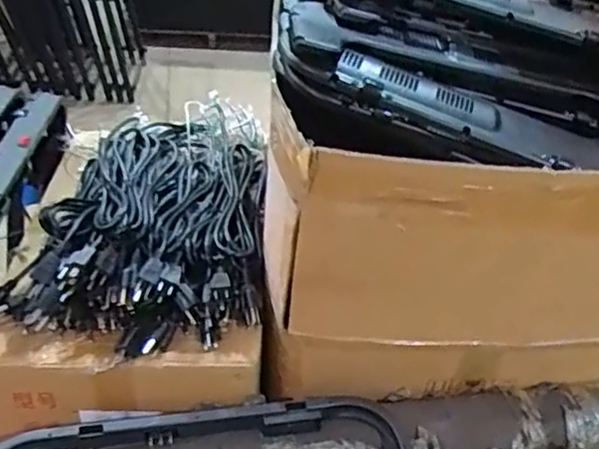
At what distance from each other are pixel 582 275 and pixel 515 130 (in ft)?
0.634

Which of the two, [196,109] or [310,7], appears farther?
[196,109]

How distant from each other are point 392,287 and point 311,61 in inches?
11.06

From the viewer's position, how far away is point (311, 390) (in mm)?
868

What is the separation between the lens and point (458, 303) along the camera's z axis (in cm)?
77.9

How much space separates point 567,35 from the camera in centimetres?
86.2

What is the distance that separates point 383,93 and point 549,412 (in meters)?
0.481

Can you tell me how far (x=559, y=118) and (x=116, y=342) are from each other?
2.081 ft

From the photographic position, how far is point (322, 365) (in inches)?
33.18

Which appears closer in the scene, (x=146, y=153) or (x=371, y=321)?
(x=371, y=321)

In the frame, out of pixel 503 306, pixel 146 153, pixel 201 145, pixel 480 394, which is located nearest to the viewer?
pixel 503 306

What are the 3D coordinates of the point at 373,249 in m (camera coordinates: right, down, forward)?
(0.085, 0.029, 0.736)

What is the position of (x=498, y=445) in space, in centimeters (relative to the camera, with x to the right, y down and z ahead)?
(25.4, 28.2, 80.6)

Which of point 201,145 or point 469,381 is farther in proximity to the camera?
point 201,145

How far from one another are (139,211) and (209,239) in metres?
0.099

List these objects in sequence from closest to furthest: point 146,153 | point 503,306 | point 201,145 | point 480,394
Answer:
point 503,306 < point 480,394 < point 146,153 < point 201,145

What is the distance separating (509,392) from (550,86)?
0.420 m

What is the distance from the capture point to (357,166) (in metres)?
0.660

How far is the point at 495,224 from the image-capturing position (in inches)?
27.78

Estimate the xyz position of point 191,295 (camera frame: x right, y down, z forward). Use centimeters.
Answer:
(-13.7, 9.1, 83.6)

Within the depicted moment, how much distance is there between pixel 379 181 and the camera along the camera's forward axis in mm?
668

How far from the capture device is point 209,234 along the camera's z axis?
2.977 ft

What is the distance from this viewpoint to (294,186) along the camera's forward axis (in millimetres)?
697
